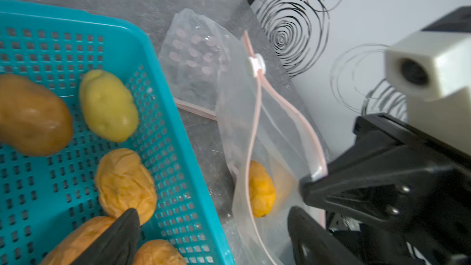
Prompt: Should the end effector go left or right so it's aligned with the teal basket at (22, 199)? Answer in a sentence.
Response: Horizontally, the teal basket at (22, 199) is offset from the gripper to the left.

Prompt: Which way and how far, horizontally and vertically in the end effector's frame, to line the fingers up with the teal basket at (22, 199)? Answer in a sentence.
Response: It's 7.8 inches to the left and 2.9 inches down in the gripper's frame.

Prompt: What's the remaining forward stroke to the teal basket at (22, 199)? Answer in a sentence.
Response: The remaining forward travel before the fingers are even with the teal basket at (22, 199) is 2.8 inches.

